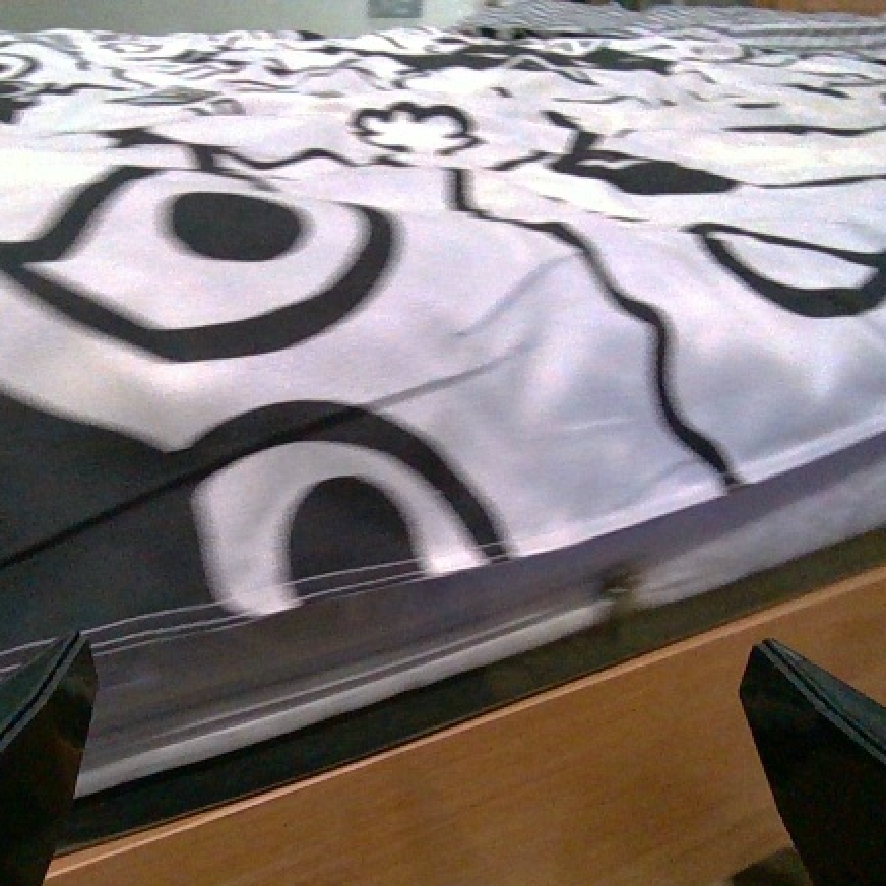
Input: Forward gap along the gripper's pointing direction between gripper tips and the black-and-white patterned duvet at pixel x=305, y=305?
Output: About 3.8 in
